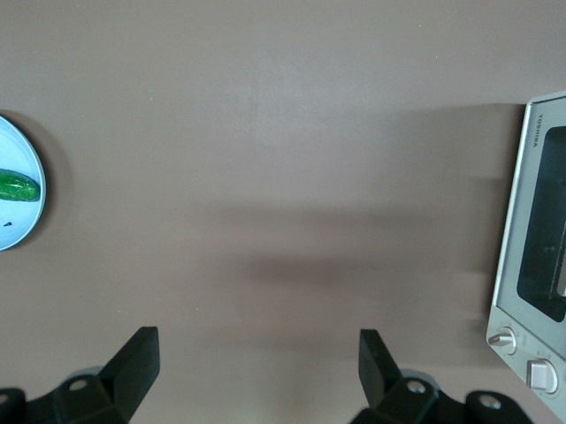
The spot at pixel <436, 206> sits 51.8 cm from the camera.
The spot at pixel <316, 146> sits 50.9 cm from the camera.
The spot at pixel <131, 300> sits 56.2 cm from the camera.
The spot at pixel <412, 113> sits 49.6 cm from the camera.
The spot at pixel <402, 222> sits 52.4 cm from the camera.
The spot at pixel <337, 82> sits 49.3 cm from the camera.
